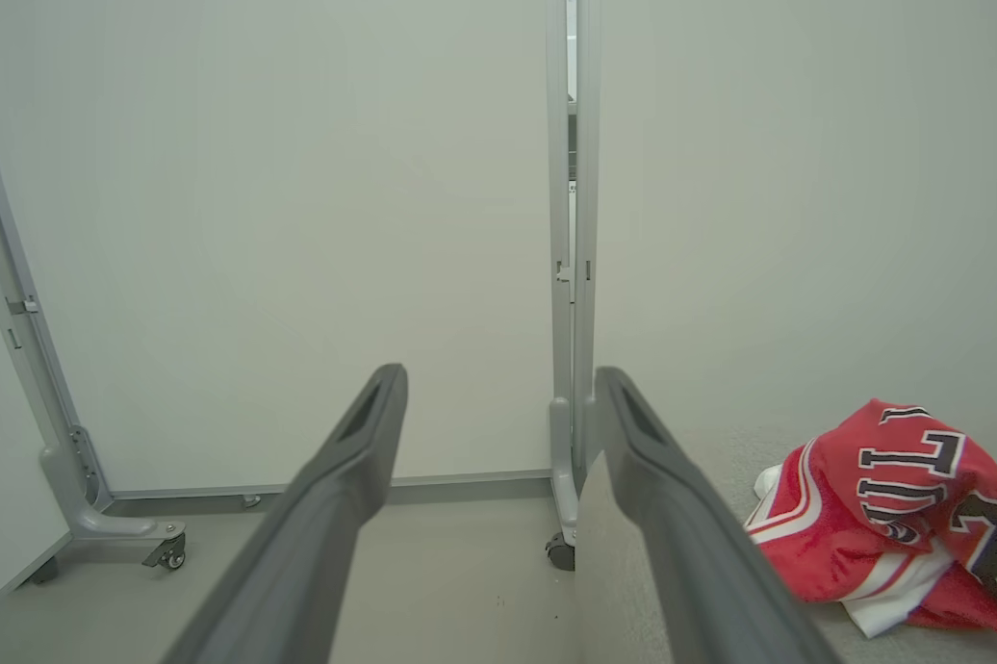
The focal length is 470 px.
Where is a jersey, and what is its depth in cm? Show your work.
Pixel: (892, 530)
Edges: (896, 624), (913, 406)
Apparent size = sqrt((913 - 896)**2 + (624 - 406)**2) = 219 px
Actual size ~ 13.1 cm
Distance = focal length * actual size / apparent size = 470 * 13.1 / 219 = 28.1 cm
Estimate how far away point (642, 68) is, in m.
0.746
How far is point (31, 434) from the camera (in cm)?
77.6
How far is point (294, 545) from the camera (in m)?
0.069
